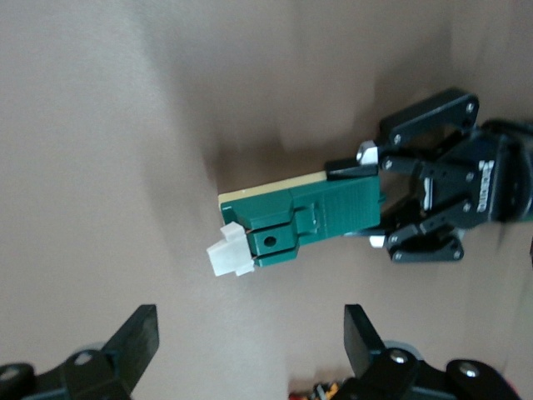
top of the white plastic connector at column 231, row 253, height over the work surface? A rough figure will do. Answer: 5 centimeters
